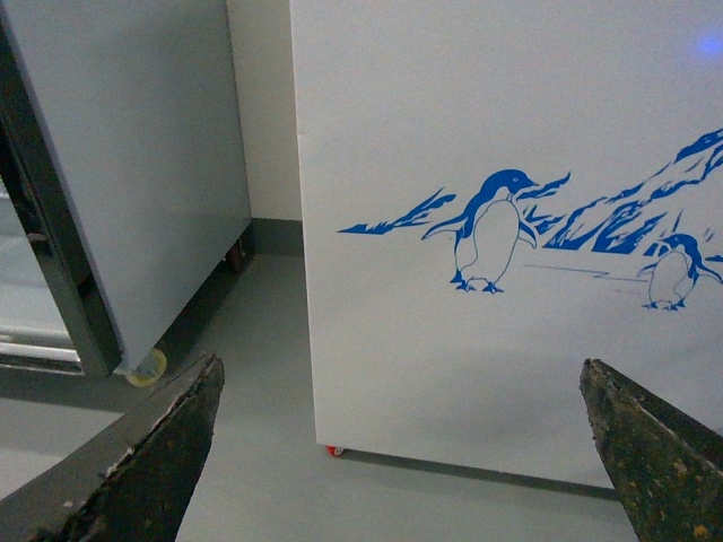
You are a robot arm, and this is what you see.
Operator: The white penguin-printed chest fridge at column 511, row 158: nearer than 13 centimeters to the end effector's fingertips? Write 1 for yes and 0 for no.
Robot: 0
